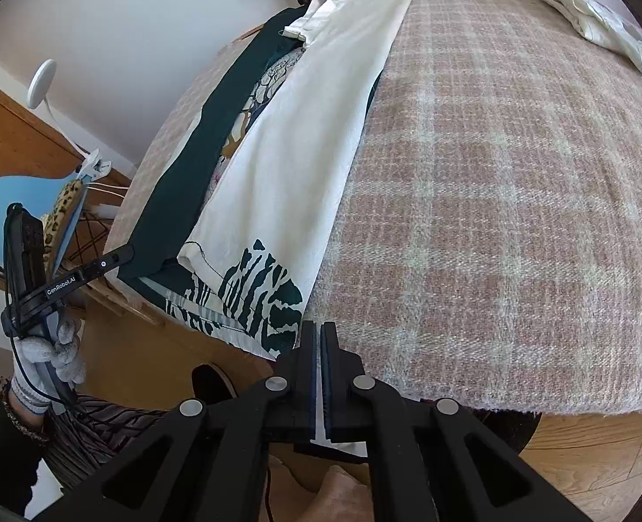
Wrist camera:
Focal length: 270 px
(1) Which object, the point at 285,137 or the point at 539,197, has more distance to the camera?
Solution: The point at 285,137.
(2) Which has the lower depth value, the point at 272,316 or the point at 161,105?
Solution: The point at 272,316.
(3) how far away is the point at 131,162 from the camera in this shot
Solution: 1293mm.
